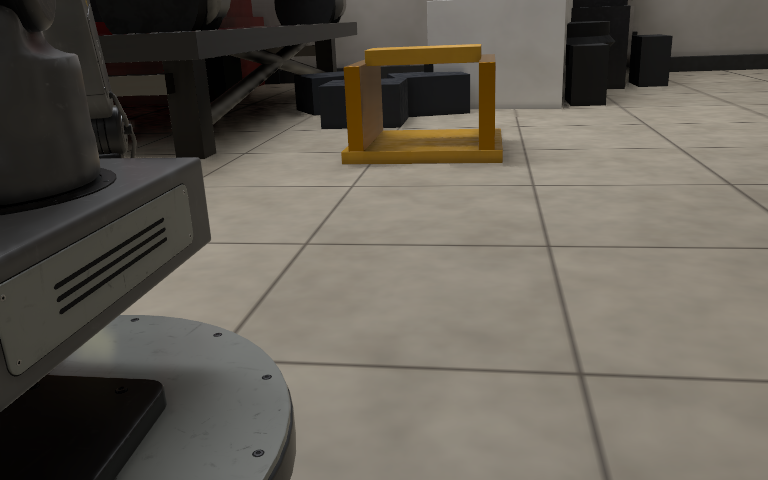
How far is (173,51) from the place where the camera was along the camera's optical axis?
2437 millimetres

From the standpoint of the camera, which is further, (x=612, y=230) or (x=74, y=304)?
(x=612, y=230)

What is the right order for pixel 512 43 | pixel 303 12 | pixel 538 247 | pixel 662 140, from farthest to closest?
pixel 303 12, pixel 512 43, pixel 662 140, pixel 538 247

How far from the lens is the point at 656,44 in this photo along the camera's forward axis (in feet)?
14.951

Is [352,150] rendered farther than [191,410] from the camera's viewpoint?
Yes

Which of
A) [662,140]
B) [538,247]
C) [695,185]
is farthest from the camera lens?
[662,140]

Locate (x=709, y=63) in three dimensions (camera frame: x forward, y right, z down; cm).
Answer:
(555.5, 274.1, -148.6)

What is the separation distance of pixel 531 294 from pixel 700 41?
17.144ft

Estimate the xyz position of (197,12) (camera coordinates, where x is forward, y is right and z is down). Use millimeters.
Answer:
(2607, -737, -899)

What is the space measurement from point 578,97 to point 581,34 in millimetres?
405

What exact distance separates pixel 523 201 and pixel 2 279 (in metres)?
1.739

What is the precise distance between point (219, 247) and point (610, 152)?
163.0cm

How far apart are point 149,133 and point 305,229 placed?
2135 mm

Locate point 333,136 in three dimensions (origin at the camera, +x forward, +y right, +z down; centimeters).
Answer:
(322.1, -24.7, -50.5)

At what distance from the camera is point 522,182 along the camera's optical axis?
218.8cm

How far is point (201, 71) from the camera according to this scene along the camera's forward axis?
2767 mm

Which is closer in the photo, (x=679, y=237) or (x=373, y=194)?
(x=679, y=237)

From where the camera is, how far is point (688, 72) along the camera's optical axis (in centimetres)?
552.3

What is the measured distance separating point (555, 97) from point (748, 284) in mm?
2634

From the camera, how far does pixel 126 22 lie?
8.737 ft

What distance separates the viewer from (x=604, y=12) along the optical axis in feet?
14.701

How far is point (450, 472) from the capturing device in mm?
814

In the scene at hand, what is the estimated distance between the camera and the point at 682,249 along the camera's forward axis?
152.3 centimetres
